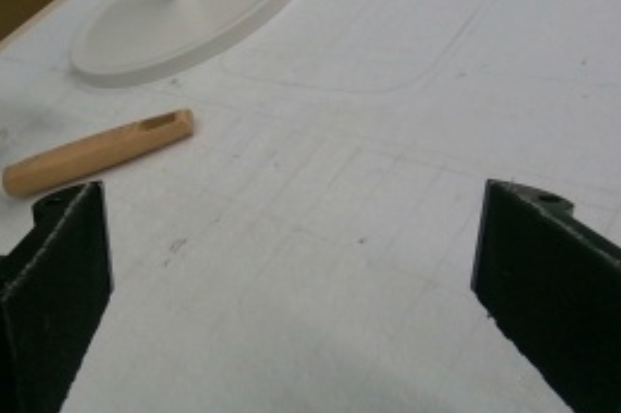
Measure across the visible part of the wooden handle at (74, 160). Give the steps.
True size ≈ 11.8 cm
Edge pixels: (4, 185), (191, 119)
Apparent size = √((191 − 4)² + (185 − 119)²) = 198 px
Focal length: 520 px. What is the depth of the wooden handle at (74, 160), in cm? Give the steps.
Depth = focal length × true size ÷ apparent size = 520 × 11.8 ÷ 198 = 31.0 cm
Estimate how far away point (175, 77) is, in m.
0.347
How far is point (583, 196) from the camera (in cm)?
17.0
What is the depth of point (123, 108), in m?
0.348
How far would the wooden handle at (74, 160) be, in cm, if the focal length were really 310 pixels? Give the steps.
Depth = focal length × true size ÷ apparent size = 310 × 11.8 ÷ 198 = 18.5 cm
